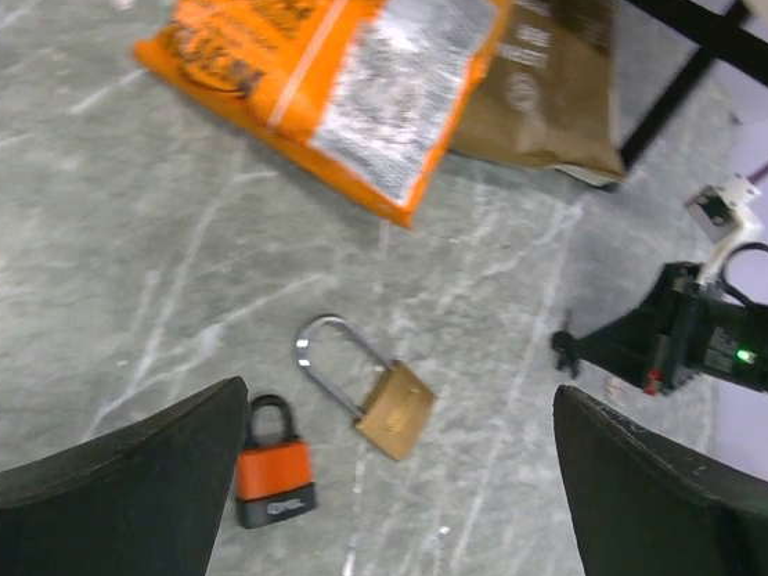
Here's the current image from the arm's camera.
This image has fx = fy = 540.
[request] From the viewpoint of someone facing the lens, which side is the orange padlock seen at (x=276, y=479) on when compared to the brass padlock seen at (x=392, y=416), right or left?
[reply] right
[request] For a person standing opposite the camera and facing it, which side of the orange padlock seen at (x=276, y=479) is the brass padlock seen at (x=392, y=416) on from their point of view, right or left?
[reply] left
